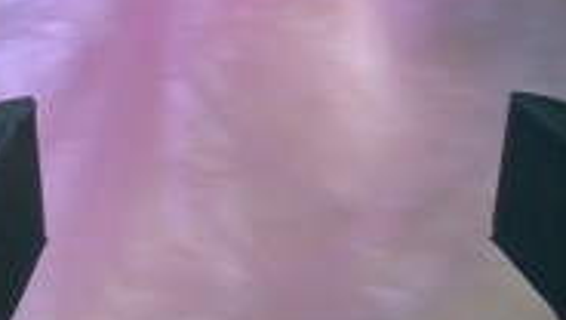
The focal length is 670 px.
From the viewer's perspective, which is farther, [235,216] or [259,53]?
[259,53]

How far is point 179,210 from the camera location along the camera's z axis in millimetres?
184

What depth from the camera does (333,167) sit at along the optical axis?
0.19 m

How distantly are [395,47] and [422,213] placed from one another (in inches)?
2.25

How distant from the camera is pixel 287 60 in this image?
211 mm

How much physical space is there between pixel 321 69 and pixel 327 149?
0.094ft

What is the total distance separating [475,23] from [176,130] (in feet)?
0.33

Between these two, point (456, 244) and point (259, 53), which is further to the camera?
point (259, 53)

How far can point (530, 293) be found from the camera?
0.18 metres

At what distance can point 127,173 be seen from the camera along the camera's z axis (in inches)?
7.42

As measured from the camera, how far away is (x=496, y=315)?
17.4 cm

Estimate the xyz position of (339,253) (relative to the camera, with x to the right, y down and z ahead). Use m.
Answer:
(0.014, 0.024, 0.180)

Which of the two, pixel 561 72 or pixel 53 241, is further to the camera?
pixel 561 72

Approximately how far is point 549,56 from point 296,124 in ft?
0.27

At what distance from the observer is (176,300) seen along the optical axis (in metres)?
0.17

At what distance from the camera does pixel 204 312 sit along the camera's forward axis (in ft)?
0.56

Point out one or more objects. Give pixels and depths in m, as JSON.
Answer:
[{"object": "bag", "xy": [241, 29], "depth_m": 0.216}]

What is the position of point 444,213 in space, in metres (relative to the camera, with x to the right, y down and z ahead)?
(0.043, 0.014, 0.187)
